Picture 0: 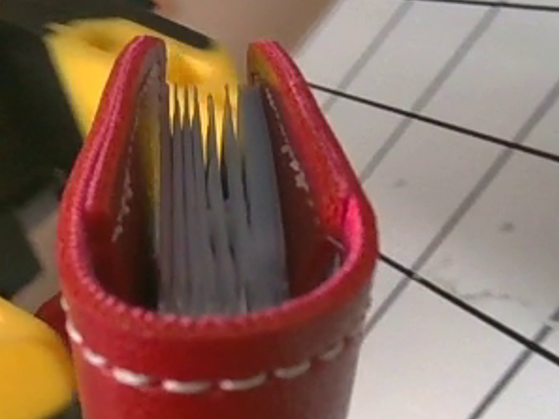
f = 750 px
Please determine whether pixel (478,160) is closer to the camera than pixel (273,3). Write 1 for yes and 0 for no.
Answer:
1
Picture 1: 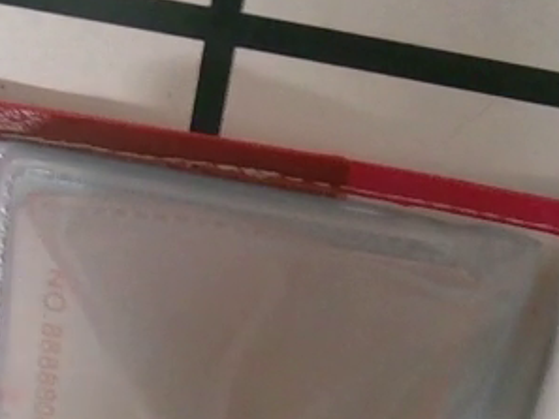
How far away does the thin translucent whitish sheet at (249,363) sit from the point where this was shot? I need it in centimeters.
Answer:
9.5
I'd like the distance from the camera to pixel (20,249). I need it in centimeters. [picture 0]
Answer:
19.7
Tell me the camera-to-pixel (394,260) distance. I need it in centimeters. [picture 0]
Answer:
48.6
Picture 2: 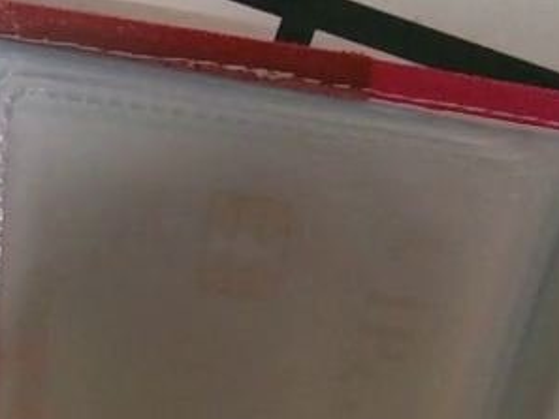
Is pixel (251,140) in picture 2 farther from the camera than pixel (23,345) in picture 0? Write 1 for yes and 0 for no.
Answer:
0
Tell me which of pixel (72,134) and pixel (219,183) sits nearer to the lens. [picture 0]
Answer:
pixel (219,183)
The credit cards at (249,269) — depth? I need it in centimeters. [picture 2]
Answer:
8.0
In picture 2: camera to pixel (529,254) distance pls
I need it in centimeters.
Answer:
8.4
